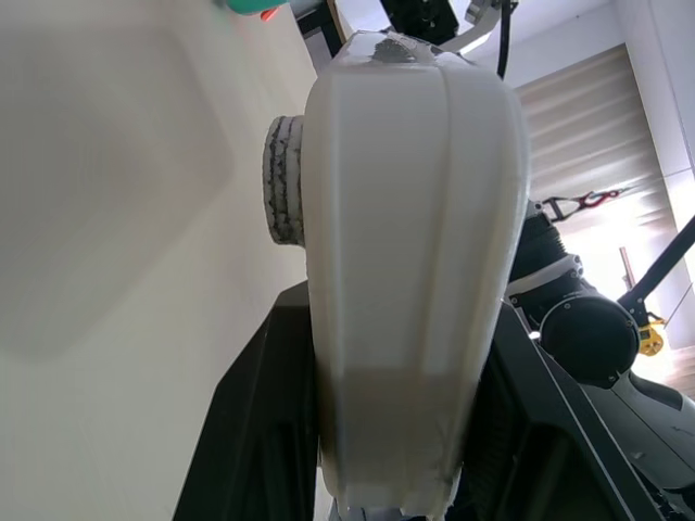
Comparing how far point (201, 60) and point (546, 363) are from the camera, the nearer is point (546, 363).
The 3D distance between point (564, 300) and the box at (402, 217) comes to 25.4 cm.
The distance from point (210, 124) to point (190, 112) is 1.6 cm.
